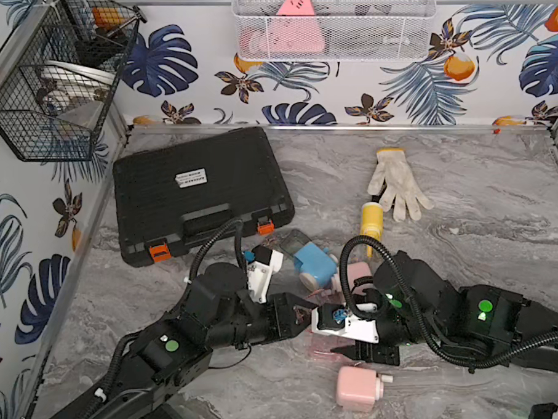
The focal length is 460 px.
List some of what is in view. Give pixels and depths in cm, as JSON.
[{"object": "black plastic tool case", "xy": [172, 196], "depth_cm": 101.5}, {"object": "white knit work glove", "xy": [402, 190], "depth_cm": 108.2}, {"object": "black wire basket", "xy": [53, 96], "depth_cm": 84.5}, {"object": "pink triangular object", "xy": [295, 28], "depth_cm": 92.3}]
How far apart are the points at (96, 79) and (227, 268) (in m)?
0.456
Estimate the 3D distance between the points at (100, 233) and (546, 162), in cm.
110.1
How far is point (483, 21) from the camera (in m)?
1.024
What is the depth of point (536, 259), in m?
1.000
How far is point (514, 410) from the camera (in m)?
0.808
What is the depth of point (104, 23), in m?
0.983
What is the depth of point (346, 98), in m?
1.215
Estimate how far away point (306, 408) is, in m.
0.810
